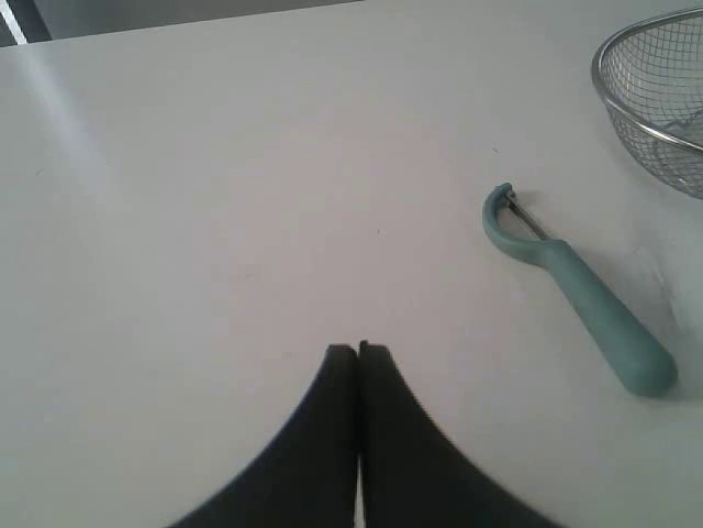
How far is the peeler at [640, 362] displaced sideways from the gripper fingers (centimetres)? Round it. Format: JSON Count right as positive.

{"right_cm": 13}

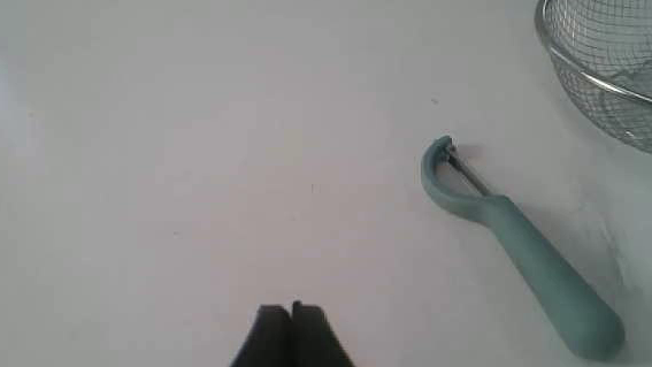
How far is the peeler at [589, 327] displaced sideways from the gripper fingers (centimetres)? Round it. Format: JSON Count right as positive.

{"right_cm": 13}

